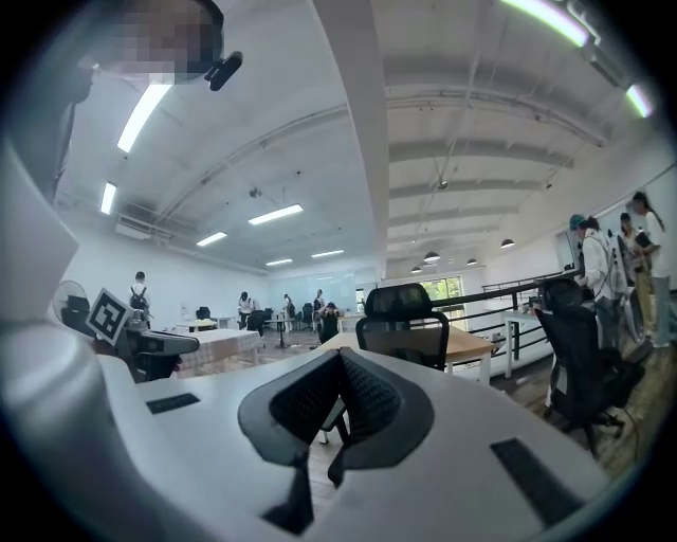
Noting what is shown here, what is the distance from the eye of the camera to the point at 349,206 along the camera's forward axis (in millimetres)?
4333

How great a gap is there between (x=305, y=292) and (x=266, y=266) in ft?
7.329

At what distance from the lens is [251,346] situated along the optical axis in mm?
1906

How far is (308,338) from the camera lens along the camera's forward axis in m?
4.640

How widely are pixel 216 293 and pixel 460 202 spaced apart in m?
8.858

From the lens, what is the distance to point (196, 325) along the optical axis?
3099 mm

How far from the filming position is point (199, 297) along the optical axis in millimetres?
4299

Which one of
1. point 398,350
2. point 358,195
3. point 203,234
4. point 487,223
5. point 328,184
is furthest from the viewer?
point 487,223

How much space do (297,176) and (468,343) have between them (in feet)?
12.033

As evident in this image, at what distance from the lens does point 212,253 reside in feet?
15.381

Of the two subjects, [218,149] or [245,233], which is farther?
[245,233]

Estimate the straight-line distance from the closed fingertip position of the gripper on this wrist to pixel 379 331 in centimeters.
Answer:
87.2

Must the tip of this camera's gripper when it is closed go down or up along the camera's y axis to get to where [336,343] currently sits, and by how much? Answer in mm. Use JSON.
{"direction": "down", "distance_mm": 583}

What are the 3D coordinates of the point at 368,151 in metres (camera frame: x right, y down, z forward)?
(0.210, -0.881, 1.025)

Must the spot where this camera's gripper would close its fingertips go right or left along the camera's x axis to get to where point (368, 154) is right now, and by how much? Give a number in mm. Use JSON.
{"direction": "right", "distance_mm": 219}

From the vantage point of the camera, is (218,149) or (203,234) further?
(203,234)

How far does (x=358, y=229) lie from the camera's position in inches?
229.58

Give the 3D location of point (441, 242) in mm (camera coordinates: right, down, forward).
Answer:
(4468, -1209, 6348)

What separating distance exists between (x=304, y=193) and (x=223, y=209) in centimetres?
223.7

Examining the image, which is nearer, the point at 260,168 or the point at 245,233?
the point at 260,168

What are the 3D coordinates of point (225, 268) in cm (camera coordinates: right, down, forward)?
(-441.3, -7.6, 541.9)

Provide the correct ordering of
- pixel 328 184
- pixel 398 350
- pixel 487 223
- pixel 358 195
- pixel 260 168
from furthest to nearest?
1. pixel 487 223
2. pixel 358 195
3. pixel 328 184
4. pixel 260 168
5. pixel 398 350

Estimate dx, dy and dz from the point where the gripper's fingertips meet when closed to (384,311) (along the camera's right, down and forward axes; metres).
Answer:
(0.254, 0.179, 0.758)

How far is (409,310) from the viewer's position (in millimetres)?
813

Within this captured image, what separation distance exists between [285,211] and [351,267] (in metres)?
3.936

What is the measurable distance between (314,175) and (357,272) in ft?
13.349

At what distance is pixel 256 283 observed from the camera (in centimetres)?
661.1
